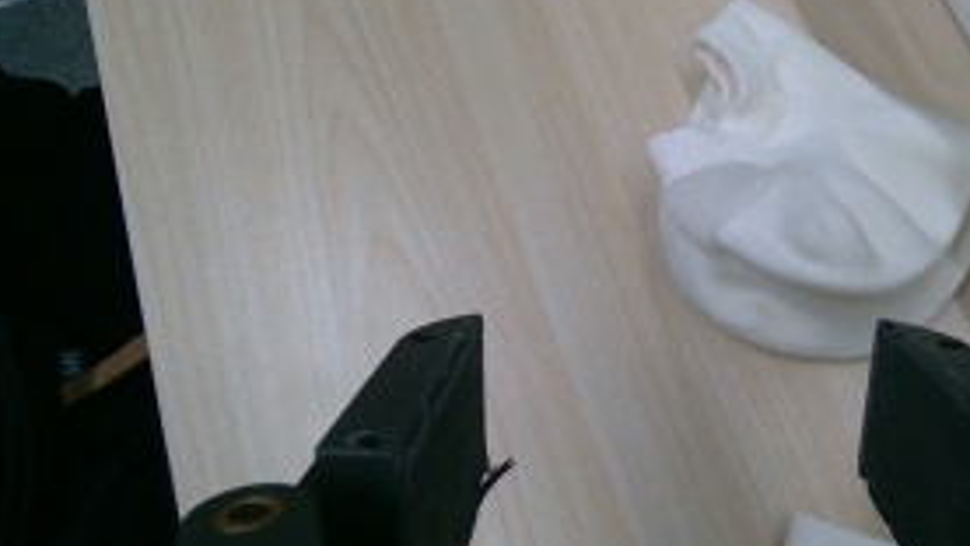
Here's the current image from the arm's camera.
- the cloth at pixel <835, 190> span across: 3.3 in
- depth reading for the cloth at pixel <835, 190>: 7.5 in
